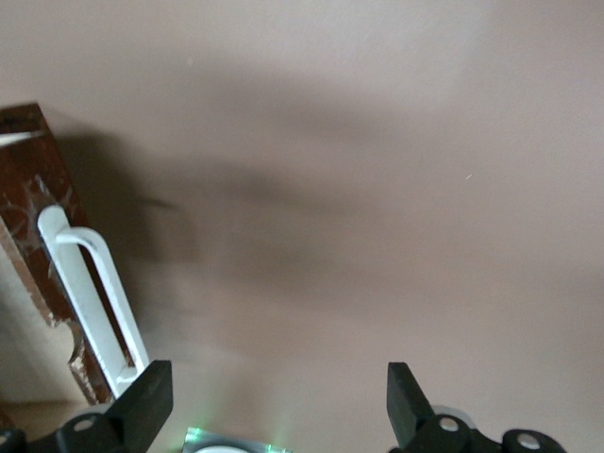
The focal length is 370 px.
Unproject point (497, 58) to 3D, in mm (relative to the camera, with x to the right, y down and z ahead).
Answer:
(196, -176, 369)

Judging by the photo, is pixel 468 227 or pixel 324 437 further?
pixel 324 437

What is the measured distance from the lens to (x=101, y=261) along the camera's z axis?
1.036ft

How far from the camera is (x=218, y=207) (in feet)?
1.53

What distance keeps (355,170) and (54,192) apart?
30.3cm

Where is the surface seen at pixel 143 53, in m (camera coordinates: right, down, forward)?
(-0.167, -0.186, 0.379)

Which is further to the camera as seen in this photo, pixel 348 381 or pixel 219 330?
pixel 348 381

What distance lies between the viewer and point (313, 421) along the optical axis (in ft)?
2.24

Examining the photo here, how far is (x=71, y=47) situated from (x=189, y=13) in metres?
0.13

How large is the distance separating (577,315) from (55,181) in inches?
26.46

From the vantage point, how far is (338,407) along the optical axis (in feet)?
2.16

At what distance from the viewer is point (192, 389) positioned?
2.132 feet

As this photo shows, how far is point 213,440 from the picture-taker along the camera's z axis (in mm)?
727

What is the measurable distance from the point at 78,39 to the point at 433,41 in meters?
0.36

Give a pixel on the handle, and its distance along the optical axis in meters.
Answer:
(95, 302), 0.335 meters

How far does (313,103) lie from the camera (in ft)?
1.31

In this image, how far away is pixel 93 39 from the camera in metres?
0.37

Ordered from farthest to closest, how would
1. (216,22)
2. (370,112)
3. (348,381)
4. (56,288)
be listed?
(348,381) > (370,112) > (216,22) > (56,288)
